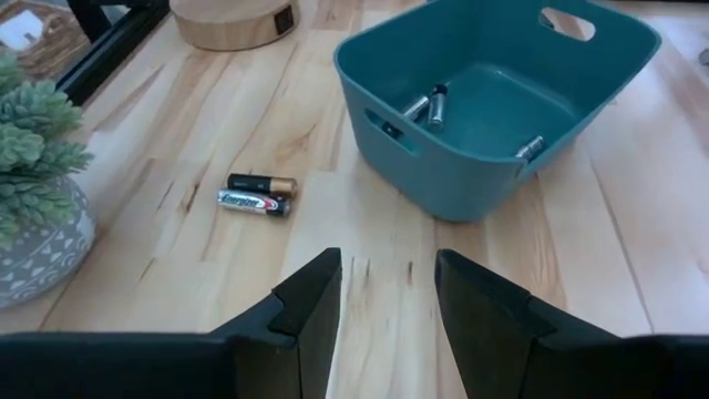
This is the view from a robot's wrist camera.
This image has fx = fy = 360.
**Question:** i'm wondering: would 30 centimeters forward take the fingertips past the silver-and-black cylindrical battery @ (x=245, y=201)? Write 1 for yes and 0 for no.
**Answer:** 1

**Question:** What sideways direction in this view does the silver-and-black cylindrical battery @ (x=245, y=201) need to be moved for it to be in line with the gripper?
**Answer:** Right.

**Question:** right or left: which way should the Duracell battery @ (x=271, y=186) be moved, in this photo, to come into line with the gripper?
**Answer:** Right.

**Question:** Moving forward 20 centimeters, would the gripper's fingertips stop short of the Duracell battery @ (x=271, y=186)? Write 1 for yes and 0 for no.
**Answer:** 0

